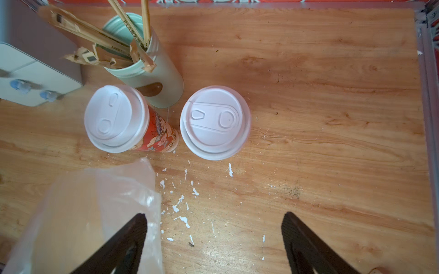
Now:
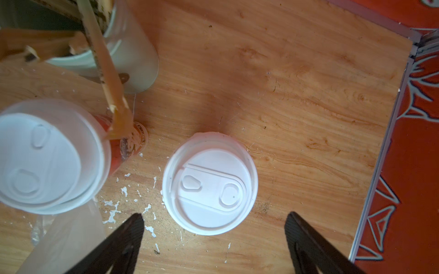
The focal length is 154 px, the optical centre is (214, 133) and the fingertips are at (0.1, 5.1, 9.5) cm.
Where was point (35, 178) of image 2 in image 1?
[109, 123]
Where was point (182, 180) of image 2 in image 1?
[191, 113]
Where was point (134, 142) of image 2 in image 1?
[166, 127]
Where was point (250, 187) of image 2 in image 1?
[242, 112]
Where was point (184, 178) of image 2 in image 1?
[192, 111]
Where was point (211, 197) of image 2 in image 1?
[212, 121]
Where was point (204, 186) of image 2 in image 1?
[206, 115]
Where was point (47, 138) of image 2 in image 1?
[116, 100]
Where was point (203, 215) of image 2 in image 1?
[207, 135]
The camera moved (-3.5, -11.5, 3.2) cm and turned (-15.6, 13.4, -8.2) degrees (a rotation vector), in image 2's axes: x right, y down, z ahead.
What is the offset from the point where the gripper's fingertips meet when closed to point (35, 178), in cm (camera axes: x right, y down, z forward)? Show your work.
In image 1: (109, 123)
Lens distortion: small
With the camera's turn undone = (109, 123) rotated by (15.6, -13.4, 8.2) degrees = (39, 47)
Disparity in y = 47 - 178 = -131 px
Pixels from centre = 47 - 133 = -86 px
Depth = (focal length · move down - pixels from centre · move ahead) / disparity = (154 · (-11.5) - (-86) · 3.2) / (-131) = (-1771 - (-275.2)) / (-131) = -1495.8 / (-131) = 11.4 cm
Right of the camera ≈ -13.4 cm
Down from the camera ≈ 3.2 cm
Offset = (right, down, depth) - fingertips = (-13.4, 3.2, 11.4) - (0.1, 5.1, 9.5) = (-13.5, -1.9, 1.9) cm
Between the fingers? no
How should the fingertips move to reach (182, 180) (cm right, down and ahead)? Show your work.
In image 1: (191, 113)
Lens distortion: small
With the camera's turn undone = (191, 113) rotated by (15.6, -13.4, 8.2) degrees = (155, 58)
Disparity in y = 58 - 180 = -122 px
Pixels from centre = 58 - 133 = -75 px
Depth = (focal length · move down - pixels from centre · move ahead) / disparity = (154 · (-11.5) - (-75) · 3.2) / (-122) = (-1771 - (-240)) / (-122) = -1531 / (-122) = 12.5 cm
Right of the camera ≈ -2.7 cm
Down from the camera ≈ 3.5 cm
Offset = (right, down, depth) - fingertips = (-2.7, 3.5, 12.5) - (0.1, 5.1, 9.5) = (-2.8, -1.6, 3.0) cm
Between the fingers? no
